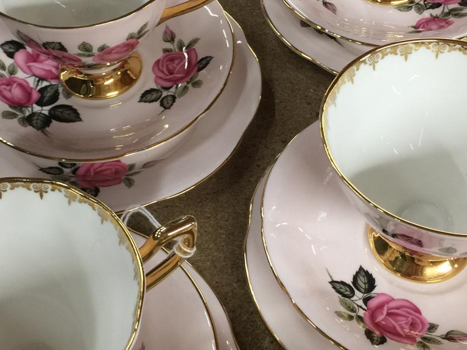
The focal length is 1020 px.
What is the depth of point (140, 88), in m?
0.435
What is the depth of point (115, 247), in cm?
34.3
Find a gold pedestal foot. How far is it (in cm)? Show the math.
Location: (414, 262)
Endpoints: (369, 244), (456, 275)
Apparent size = √((456 - 369)² + (275 - 244)²) = 92 px
True size ≈ 3.5 cm
Distance = focal length × true size / apparent size = 1020 × 3.5 / 92 = 38.8 cm
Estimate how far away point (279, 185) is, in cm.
38.9
